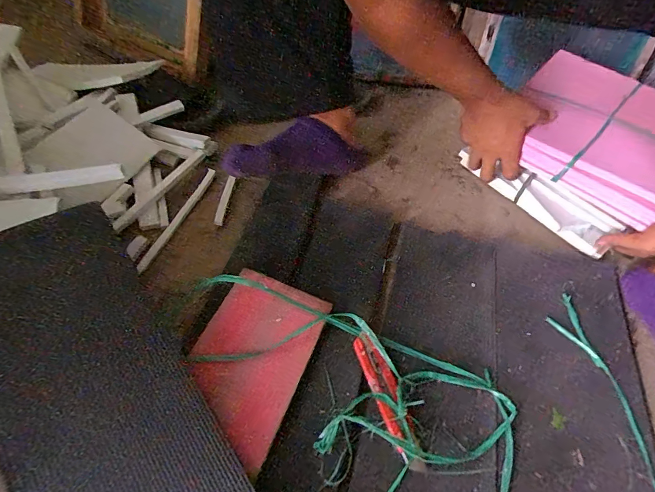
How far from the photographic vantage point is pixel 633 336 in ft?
1.617

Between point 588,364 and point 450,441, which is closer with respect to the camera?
point 450,441

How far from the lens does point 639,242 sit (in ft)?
1.616

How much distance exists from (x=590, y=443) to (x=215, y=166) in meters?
0.618

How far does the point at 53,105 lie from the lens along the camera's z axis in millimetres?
581

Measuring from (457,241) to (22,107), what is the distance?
26.06 inches

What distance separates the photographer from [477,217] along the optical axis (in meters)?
0.631

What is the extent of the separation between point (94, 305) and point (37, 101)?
0.325 meters

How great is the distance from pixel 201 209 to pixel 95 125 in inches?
9.71

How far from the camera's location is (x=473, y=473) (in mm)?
386

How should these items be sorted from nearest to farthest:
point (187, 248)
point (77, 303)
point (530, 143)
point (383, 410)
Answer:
point (383, 410) < point (77, 303) < point (187, 248) < point (530, 143)

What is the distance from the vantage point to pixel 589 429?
0.421 m

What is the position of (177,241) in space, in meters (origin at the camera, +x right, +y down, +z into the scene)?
(-0.216, -0.006, 0.539)

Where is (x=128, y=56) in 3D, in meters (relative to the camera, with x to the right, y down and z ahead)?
(-0.342, -0.326, 0.646)

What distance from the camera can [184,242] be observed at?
54.0 centimetres

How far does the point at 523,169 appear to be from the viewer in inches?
24.30

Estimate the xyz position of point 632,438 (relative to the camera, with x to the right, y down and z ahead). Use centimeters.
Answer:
(33.7, 21.2, 41.5)

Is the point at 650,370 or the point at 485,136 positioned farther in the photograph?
the point at 485,136

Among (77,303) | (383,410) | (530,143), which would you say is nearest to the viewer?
(383,410)

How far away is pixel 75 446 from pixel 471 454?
44.7 centimetres

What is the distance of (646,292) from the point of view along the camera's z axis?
50.0cm

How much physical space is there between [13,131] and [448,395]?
0.649 metres

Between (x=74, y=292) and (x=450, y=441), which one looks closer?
(x=450, y=441)
